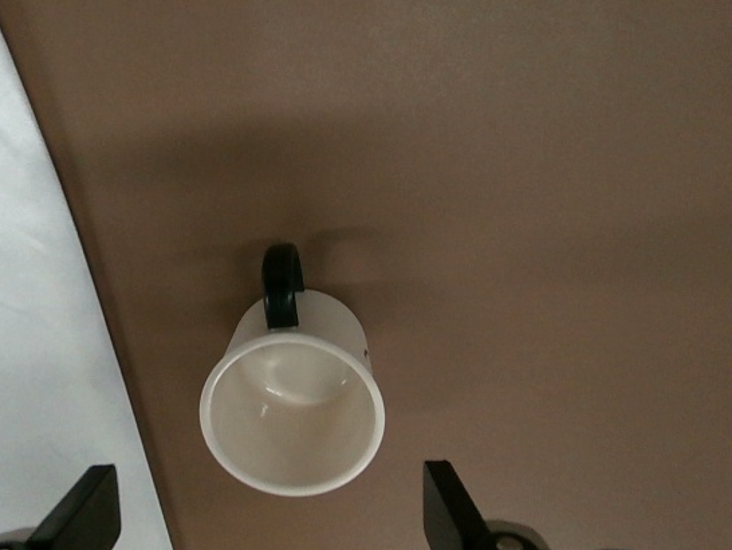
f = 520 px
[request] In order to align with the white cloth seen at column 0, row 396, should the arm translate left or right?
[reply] left
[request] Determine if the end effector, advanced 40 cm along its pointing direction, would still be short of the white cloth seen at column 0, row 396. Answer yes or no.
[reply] no
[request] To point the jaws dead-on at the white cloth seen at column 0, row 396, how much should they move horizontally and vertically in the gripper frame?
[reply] 20.6 cm left, then 4.6 cm down
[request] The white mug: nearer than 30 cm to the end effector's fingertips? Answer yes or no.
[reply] yes
